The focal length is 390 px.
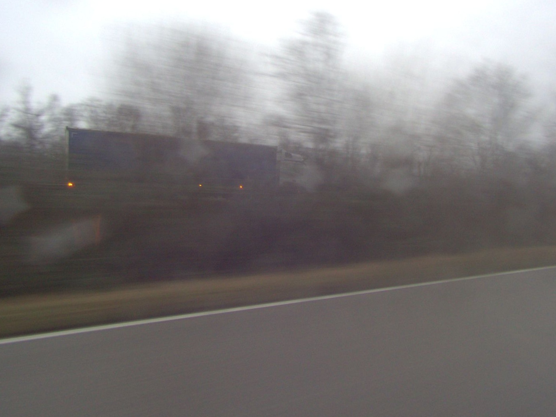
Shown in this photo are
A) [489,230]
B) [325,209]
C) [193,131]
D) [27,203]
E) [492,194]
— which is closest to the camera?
[27,203]

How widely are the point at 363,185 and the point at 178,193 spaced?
6.18 metres

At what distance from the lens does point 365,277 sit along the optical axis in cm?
747

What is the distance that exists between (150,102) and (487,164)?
16.0 metres

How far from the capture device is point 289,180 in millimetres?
11391

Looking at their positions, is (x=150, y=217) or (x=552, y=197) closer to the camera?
(x=150, y=217)

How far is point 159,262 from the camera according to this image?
8.74 m

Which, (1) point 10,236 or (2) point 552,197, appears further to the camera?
(2) point 552,197

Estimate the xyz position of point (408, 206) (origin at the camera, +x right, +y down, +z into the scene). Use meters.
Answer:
(4.34, -0.06, 12.94)

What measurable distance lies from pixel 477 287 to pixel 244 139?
677cm

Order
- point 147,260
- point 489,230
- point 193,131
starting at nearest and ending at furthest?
point 147,260 < point 193,131 < point 489,230

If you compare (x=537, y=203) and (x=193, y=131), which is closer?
(x=193, y=131)

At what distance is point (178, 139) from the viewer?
11926 millimetres

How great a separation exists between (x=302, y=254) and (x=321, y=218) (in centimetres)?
118

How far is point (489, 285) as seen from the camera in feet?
23.1

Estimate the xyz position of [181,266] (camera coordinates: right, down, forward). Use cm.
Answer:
(-259, 148, 1052)

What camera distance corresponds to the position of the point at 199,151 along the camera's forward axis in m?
10.3

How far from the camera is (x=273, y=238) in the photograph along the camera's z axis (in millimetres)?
10992

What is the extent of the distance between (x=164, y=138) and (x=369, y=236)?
21.2ft

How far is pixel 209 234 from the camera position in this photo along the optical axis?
965 centimetres

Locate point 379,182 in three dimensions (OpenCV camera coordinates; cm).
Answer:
(363, -89, 1396)

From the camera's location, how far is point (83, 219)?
30.8 feet

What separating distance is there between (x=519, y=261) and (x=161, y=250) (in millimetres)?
8669
